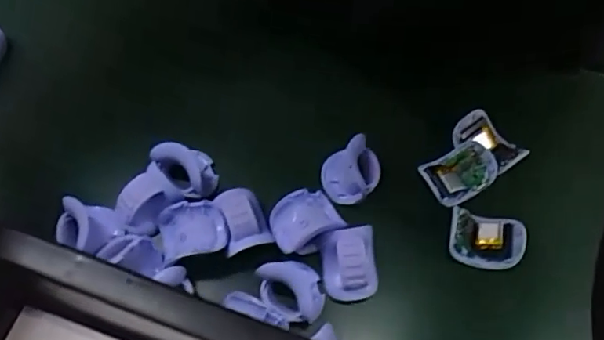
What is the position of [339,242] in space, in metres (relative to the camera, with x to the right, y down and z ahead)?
(0.020, 0.038, 0.289)

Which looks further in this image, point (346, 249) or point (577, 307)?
point (577, 307)

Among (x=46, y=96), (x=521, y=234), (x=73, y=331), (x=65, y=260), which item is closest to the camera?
(x=65, y=260)

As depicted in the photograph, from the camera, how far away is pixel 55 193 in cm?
41.4

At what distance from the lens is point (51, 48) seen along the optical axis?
417 mm

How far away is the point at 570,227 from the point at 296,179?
0.226m

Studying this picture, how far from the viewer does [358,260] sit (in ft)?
0.937

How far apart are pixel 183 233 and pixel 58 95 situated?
195 millimetres

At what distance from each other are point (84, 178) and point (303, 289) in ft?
0.746

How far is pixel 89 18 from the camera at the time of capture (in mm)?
434

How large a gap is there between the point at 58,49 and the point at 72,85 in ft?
0.092

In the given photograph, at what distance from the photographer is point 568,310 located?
1.198 feet

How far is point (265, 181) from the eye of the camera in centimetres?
49.6

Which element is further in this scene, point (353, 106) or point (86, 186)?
point (353, 106)

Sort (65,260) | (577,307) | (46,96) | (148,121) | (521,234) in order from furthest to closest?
(148,121), (46,96), (577,307), (521,234), (65,260)

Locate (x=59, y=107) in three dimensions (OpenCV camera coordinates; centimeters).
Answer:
(-18.5, -4.8, 42.1)

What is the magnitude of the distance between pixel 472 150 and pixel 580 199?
10.8 cm

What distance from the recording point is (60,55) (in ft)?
1.387

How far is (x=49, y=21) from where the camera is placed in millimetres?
414

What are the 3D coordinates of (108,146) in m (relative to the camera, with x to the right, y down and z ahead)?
(-0.156, -0.019, 0.446)

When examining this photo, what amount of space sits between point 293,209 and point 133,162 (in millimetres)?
203

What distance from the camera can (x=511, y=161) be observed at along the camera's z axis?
32.7cm

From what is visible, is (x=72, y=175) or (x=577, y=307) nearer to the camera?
(x=577, y=307)
